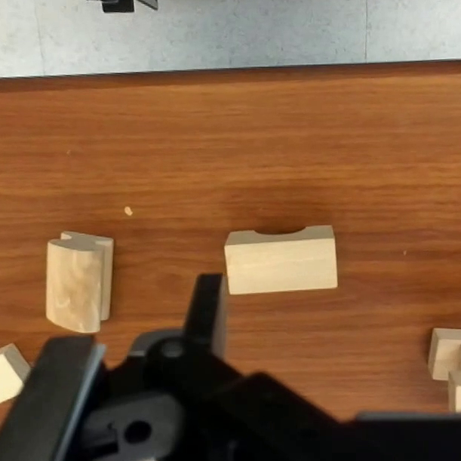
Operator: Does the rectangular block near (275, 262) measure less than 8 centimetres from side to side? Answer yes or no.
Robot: yes
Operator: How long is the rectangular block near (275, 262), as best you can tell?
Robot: 6.0 centimetres
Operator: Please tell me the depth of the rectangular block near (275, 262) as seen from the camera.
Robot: 30.2 centimetres
